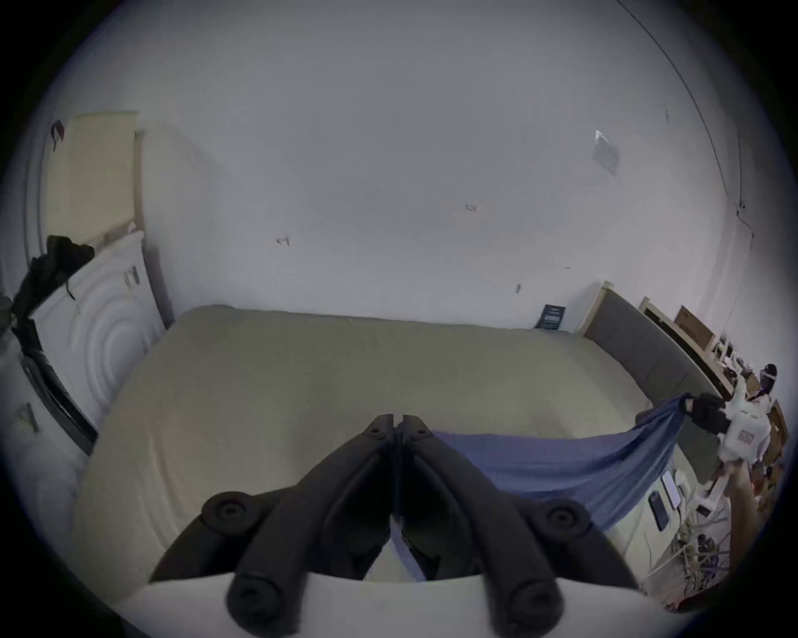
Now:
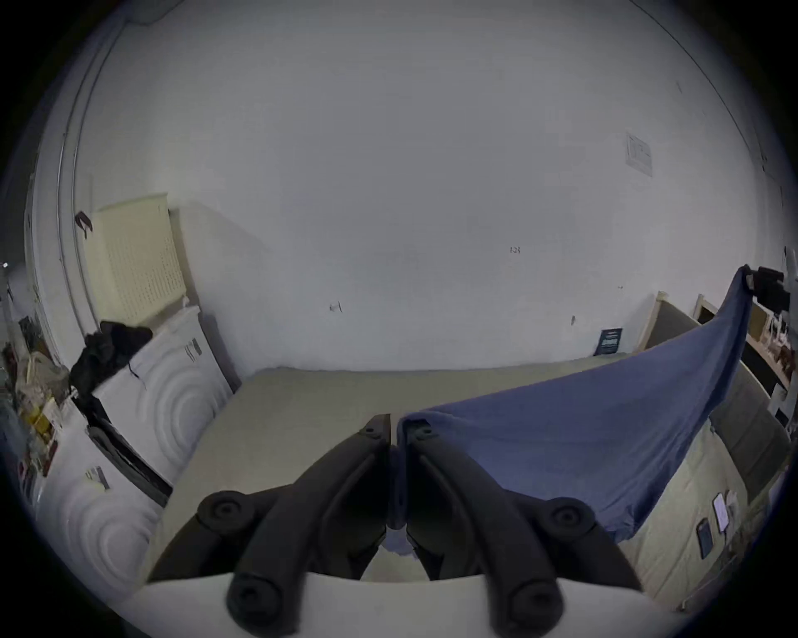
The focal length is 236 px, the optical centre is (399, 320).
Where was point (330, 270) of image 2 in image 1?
[285, 200]
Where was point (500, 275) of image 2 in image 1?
[453, 230]
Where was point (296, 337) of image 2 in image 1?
[237, 270]
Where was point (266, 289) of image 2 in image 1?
[215, 215]
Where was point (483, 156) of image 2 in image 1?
[458, 117]
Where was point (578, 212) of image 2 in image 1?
[539, 188]
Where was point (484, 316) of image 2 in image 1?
[432, 268]
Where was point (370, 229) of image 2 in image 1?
[333, 163]
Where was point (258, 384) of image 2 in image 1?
[195, 323]
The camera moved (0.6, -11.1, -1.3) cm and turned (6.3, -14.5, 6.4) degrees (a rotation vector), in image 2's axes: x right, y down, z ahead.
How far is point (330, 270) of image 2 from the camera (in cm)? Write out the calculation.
In image 1: (285, 200)
Lens distortion: too large to triangulate
Estimated depth: about 78.6 cm
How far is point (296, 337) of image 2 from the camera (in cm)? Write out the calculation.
In image 1: (237, 270)
Lens distortion: too large to triangulate
Estimated depth: about 91.4 cm
